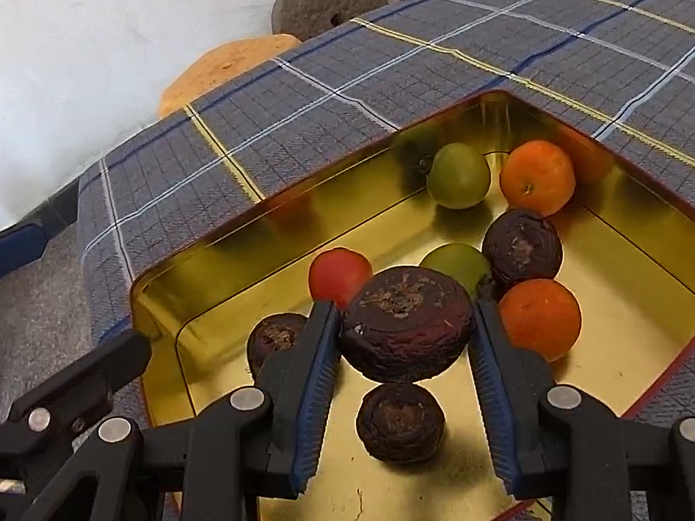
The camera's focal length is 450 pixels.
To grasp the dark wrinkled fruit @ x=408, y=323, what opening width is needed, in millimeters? 31 millimeters.
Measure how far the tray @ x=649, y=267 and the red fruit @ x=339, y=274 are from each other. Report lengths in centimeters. 15.5 centimeters.
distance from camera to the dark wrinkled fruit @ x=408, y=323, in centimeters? 10.4 centimeters.
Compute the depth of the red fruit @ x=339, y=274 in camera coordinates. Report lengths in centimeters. 20.6 centimeters.
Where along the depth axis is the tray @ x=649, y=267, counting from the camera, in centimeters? 20.5 centimeters.
